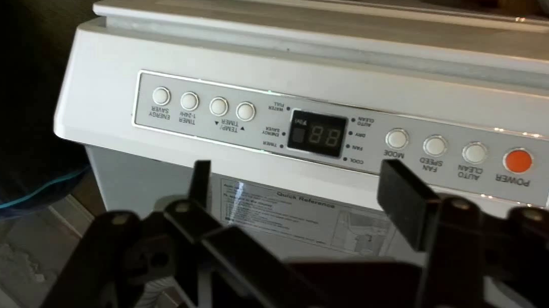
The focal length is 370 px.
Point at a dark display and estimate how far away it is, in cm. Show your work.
Location: (318, 130)
Edges: (290, 128), (343, 138)
Size in the image = sqrt((343 - 290)^2 + (138 - 128)^2) = 54 px
Real size: about 4.1 cm
Distance = focal length * real size / size in the image = 370 * 4.1 / 54 = 28.1 cm
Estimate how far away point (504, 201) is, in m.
0.259
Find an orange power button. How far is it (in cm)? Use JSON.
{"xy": [517, 160], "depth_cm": 25.4}
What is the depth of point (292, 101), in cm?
28.8
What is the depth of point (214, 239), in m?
0.095
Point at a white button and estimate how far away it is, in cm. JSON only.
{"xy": [246, 108], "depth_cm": 29.7}
